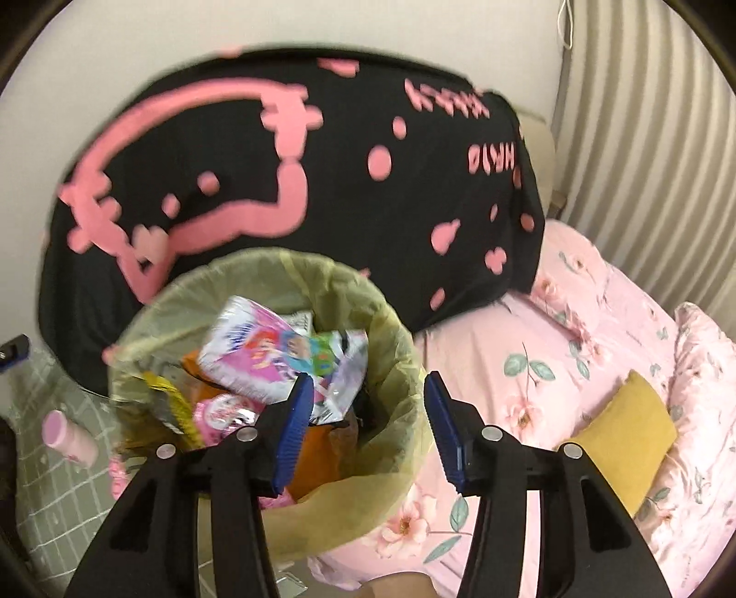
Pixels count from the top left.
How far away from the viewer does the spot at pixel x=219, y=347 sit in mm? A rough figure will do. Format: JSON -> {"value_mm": 165}
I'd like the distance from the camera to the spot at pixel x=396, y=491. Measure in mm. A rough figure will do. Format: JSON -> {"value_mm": 119}
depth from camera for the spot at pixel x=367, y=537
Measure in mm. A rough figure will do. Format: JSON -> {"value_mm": 286}
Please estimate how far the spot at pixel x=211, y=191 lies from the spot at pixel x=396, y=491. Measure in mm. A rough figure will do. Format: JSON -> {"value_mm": 282}
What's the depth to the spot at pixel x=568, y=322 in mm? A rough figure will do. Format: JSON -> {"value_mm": 664}
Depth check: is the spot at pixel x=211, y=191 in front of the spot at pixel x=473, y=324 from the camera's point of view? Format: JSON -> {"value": true}
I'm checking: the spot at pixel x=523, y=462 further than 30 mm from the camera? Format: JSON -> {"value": true}
